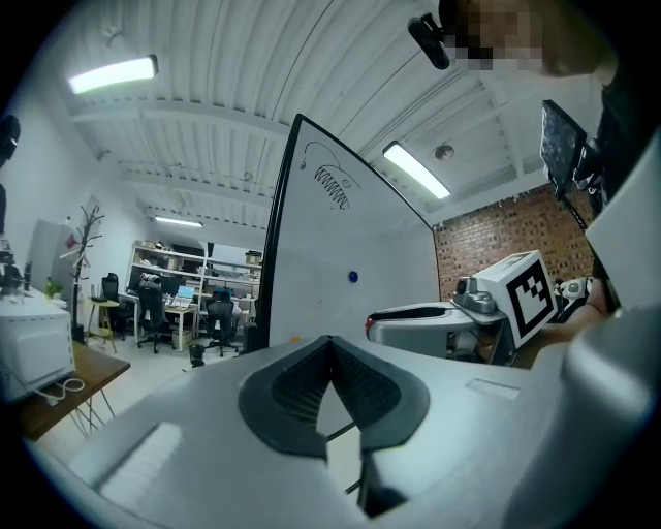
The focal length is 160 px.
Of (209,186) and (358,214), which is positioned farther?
(209,186)

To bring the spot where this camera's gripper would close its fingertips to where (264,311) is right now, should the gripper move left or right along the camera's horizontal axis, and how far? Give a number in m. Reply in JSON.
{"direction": "left", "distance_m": 0.118}

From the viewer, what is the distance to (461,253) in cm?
201.5

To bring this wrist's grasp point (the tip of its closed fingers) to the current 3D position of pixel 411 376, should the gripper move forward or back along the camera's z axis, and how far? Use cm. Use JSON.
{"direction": "back", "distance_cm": 5.9}

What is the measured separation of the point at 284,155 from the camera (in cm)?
31.8

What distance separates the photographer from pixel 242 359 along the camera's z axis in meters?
0.07

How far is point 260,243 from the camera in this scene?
393.6 centimetres

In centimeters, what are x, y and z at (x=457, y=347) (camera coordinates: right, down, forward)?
(11.4, 7.8, 10.8)

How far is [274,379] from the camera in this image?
2.14 inches

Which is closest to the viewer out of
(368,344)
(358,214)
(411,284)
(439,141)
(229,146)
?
(368,344)

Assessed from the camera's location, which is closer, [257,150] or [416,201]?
[257,150]

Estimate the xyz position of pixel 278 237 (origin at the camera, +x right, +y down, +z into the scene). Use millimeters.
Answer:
(-98, -46, 282)

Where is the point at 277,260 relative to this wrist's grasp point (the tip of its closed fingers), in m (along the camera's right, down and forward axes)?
(-0.105, -0.055, 0.163)

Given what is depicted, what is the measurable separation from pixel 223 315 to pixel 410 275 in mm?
2962

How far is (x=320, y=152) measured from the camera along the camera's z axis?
15.59 inches

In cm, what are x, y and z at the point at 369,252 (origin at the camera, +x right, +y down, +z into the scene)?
(11.6, -2.8, 46.1)

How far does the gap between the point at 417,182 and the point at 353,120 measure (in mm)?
1417

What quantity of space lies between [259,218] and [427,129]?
3531mm

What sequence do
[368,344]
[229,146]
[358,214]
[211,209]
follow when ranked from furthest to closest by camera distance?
[211,209]
[229,146]
[358,214]
[368,344]

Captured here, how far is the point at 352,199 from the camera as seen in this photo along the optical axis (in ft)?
1.48

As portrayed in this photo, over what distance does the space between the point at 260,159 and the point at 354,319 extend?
7.730 feet

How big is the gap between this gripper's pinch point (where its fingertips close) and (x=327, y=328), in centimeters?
23.2

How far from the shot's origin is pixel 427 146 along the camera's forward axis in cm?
146.4

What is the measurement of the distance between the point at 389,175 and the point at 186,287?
413.5cm

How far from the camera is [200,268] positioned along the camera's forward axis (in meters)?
3.11

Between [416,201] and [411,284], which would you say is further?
[416,201]

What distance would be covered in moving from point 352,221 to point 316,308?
0.26 metres
